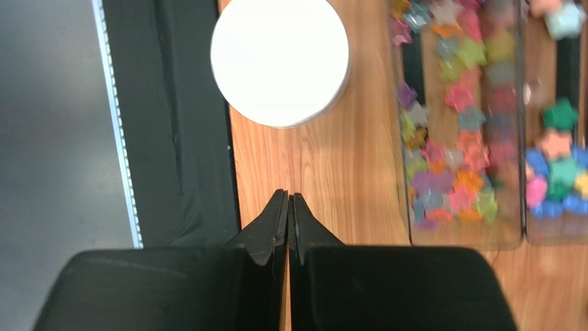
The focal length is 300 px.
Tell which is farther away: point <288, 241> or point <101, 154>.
Point <101, 154>
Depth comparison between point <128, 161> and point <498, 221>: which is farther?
Point <128, 161>
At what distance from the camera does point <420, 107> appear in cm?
26.3 cm
